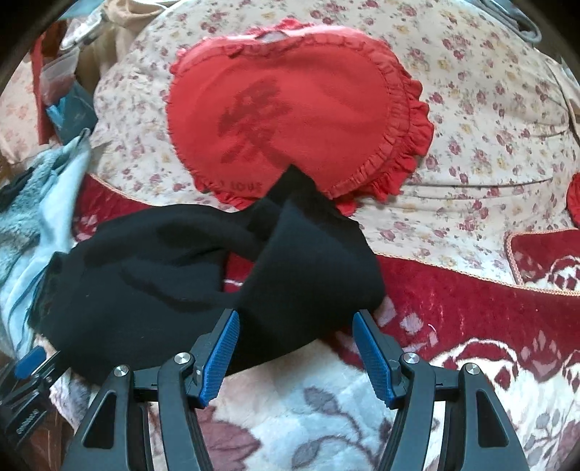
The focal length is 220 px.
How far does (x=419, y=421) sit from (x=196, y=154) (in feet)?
1.236

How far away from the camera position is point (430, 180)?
303 millimetres

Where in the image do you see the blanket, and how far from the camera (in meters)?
(453, 308), 0.187 meters

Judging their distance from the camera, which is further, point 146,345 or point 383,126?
point 383,126

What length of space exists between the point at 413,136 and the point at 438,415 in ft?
1.081

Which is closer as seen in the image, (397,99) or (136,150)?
(397,99)

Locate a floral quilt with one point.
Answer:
(489,127)

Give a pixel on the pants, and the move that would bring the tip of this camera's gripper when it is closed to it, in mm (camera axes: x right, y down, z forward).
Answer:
(163, 268), offset (-135, -24, 77)

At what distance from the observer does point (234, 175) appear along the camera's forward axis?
0.996ft

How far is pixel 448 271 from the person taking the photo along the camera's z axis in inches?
8.75

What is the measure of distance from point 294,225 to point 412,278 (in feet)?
0.491

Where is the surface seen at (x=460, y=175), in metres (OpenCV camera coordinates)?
(0.291, -0.141, 0.286)

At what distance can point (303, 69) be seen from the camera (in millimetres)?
197

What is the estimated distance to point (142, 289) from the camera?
0.625 ft

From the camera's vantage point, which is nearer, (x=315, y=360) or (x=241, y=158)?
(x=315, y=360)

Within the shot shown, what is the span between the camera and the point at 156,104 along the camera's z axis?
368mm

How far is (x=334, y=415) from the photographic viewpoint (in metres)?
0.139

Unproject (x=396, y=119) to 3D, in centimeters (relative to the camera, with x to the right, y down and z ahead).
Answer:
(13.4, -17.5, 22.3)

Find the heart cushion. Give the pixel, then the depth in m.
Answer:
[290,120], 0.238 m

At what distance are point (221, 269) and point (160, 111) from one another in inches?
17.61

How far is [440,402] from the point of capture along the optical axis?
128 millimetres
